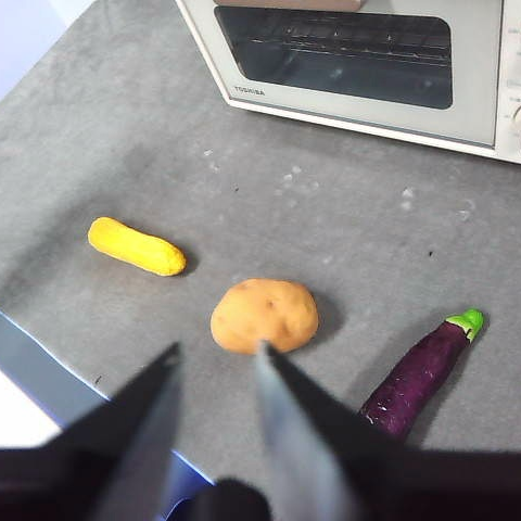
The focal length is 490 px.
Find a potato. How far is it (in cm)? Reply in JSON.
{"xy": [269, 309], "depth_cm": 38.4}
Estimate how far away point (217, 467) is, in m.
0.395
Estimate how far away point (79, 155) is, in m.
0.687
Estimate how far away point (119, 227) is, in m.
0.532
